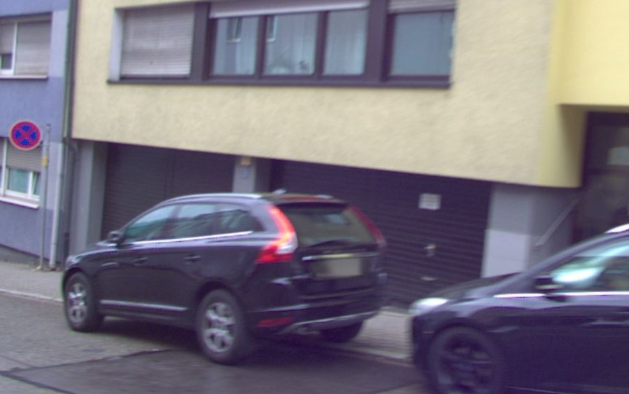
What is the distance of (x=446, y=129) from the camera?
920 cm

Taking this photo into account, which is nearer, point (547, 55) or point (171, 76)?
point (547, 55)

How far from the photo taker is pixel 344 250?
23.6 feet

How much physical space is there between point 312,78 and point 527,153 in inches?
156

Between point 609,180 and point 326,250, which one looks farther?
point 609,180

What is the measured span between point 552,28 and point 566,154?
1.56 m

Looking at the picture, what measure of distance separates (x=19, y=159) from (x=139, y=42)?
520cm

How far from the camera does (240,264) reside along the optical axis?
6.89 m

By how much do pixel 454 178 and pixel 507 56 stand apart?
1.88m

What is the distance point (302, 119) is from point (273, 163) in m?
1.48

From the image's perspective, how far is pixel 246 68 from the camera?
12.8 metres

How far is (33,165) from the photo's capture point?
17.2 m

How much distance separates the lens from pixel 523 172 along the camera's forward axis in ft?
27.7

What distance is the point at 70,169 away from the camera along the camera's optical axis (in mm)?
15710

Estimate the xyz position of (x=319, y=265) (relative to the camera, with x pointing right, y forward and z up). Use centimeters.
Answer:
(6, 697, -63)

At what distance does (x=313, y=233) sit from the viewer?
23.1 feet

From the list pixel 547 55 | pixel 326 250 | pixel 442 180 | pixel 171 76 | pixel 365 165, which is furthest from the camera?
pixel 171 76

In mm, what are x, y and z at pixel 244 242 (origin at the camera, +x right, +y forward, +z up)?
(-632, 6886, -405)

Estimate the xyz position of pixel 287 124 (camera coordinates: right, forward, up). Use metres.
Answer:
(-0.38, 11.19, 1.08)

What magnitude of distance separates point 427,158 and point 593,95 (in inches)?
88.4

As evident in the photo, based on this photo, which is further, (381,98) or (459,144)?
(381,98)

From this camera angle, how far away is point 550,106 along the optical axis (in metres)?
8.33

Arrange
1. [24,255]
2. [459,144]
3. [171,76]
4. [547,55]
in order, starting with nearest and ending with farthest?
[547,55] < [459,144] < [171,76] < [24,255]
